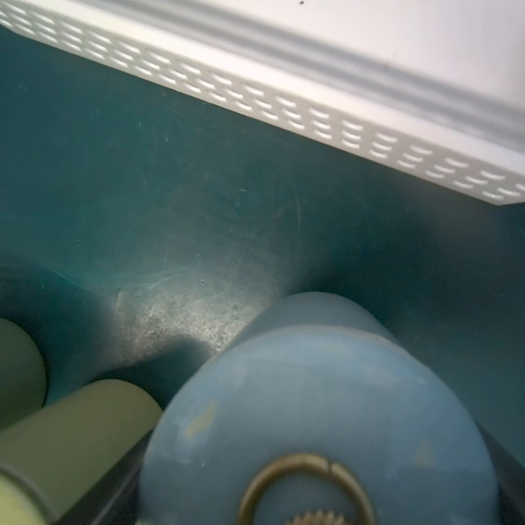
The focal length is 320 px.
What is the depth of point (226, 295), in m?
0.195
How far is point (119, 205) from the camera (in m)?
0.198
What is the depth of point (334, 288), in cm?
19.0
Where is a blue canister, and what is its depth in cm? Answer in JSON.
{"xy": [315, 456], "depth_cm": 6.5}
